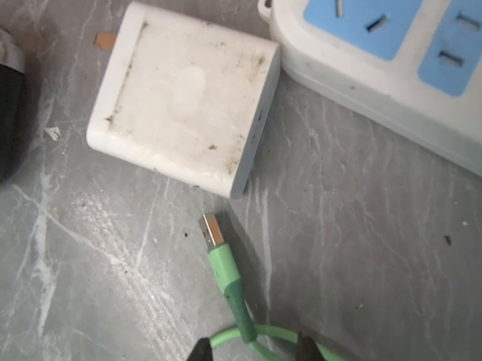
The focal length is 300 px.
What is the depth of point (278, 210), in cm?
13.0
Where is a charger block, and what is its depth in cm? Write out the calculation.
Pixel: (187, 88)
Endpoints: (161, 172), (207, 22)
Size in the image = sqrt((207 - 161)**2 + (172 - 22)**2) = 157 px
Physical size ~ 5.1 cm
Distance from the camera = focal length * physical size / size in the image = 300 * 5.1 / 157 = 9.7 cm
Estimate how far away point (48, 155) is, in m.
0.141
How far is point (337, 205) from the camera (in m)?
0.127
